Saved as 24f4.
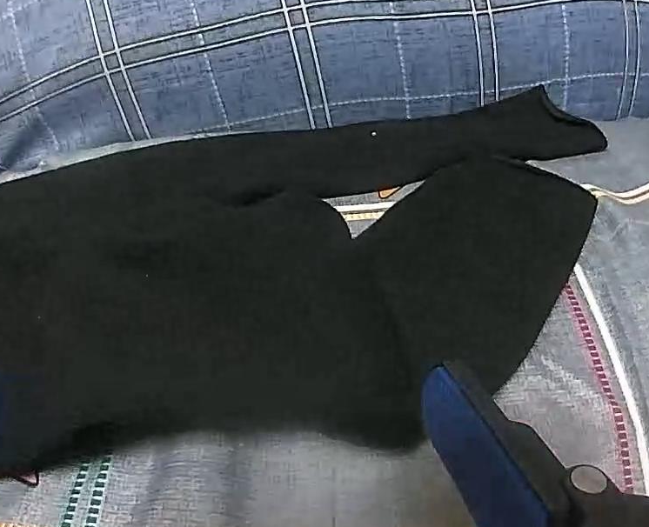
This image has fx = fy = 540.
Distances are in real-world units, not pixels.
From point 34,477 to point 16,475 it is 9 millimeters.
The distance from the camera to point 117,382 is 210 millimeters.
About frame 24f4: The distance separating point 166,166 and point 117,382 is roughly 199 millimeters.
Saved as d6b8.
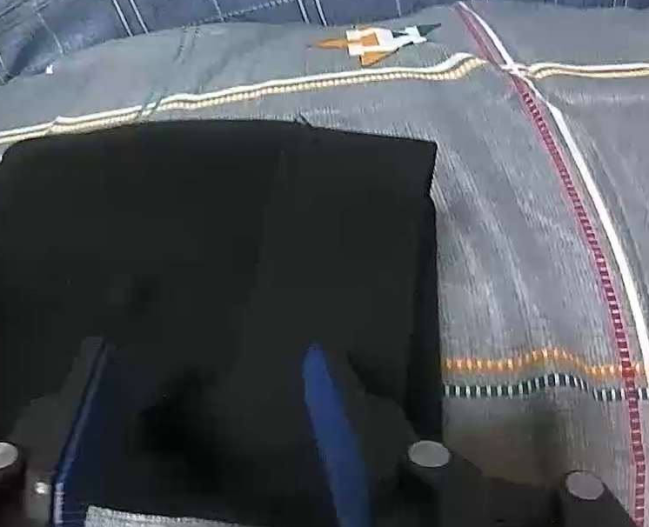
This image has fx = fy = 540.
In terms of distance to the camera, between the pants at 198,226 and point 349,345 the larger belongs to the pants at 198,226.
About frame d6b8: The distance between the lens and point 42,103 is 366 millimeters.
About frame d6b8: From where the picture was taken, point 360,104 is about 298 millimeters away.
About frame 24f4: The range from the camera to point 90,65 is 391 millimeters.
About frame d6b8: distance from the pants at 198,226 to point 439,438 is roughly 108 millimeters
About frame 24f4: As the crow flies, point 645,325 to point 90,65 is 435 millimeters.
